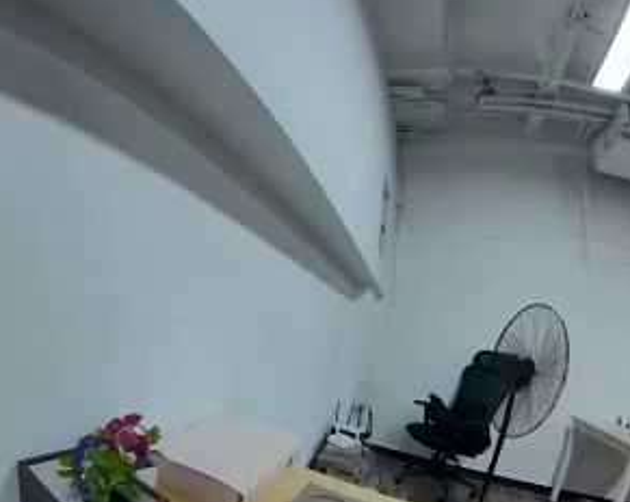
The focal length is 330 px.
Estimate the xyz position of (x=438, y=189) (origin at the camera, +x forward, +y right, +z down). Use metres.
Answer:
(3.172, 1.124, -0.589)

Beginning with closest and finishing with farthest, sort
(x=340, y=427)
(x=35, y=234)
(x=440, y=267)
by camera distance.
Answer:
(x=35, y=234)
(x=340, y=427)
(x=440, y=267)

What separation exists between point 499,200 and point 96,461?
3426 mm

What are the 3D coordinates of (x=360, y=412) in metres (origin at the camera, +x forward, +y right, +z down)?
(2.269, 0.384, 1.163)

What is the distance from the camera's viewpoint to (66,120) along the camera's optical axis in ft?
1.288

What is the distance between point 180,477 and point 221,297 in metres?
0.445

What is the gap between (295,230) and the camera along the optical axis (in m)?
1.248

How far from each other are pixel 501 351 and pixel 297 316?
2.001m

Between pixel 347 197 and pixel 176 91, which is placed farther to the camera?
pixel 347 197

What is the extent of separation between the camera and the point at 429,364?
9.061ft

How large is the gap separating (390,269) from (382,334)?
57.3cm

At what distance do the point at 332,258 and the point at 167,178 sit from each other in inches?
48.43

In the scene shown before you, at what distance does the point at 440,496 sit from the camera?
204.8 centimetres

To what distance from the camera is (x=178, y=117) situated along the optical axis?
24.58 inches

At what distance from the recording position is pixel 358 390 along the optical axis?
270.7 cm

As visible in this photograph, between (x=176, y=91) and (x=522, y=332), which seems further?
(x=522, y=332)

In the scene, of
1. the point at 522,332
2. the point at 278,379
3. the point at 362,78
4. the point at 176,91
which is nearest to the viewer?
the point at 176,91

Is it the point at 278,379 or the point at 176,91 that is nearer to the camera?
the point at 176,91

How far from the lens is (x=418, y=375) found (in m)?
2.752

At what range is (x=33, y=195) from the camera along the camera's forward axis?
342mm

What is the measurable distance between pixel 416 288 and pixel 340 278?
49.21 inches

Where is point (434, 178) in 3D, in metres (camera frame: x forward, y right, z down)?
(3.208, 1.096, -0.692)

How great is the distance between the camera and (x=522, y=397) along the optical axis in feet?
6.875
